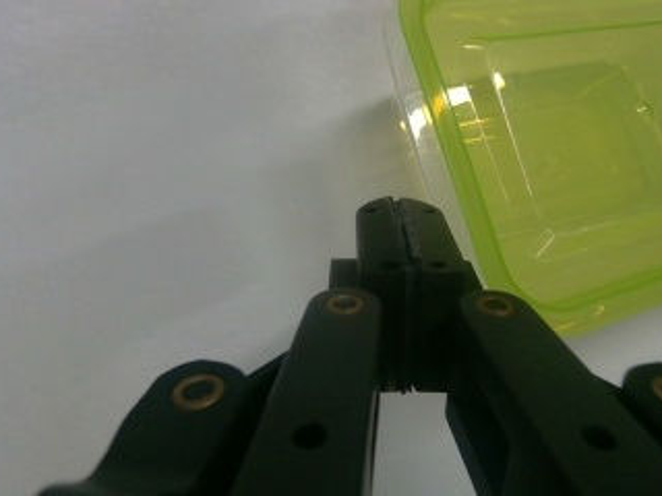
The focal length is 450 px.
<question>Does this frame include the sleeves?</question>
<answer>no</answer>
